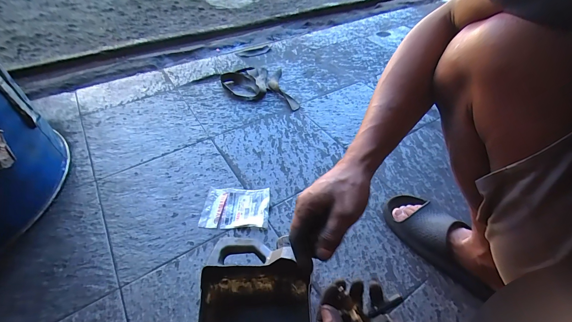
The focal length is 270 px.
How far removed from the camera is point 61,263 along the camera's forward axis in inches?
20.28

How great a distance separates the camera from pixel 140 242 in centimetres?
54.7

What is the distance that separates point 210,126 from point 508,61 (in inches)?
27.47

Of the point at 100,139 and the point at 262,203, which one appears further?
the point at 100,139

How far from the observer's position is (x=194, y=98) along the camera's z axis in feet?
2.917

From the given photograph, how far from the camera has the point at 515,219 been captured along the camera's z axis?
0.305 m

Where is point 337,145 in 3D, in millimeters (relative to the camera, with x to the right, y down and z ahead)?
(145, -44, 753)

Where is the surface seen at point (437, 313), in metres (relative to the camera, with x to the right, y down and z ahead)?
(0.266, 0.268, 0.469)

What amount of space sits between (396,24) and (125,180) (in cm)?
140.6

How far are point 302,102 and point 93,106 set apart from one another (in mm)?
668

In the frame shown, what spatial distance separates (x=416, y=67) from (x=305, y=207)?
0.226 meters

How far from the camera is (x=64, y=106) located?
0.846m

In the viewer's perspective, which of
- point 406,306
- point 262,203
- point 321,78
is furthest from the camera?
point 321,78

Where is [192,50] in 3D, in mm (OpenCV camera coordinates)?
(-420, -495, 1199)

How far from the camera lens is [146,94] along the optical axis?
890mm

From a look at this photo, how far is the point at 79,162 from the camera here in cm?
68.7

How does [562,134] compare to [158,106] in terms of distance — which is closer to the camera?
[562,134]

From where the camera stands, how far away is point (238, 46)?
119.5 centimetres

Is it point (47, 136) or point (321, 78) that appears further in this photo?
point (321, 78)

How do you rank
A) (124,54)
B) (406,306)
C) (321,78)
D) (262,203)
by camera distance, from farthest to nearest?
1. (124,54)
2. (321,78)
3. (262,203)
4. (406,306)

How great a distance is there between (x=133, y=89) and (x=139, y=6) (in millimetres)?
952

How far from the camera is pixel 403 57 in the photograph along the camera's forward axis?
346mm

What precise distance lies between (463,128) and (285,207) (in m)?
0.388
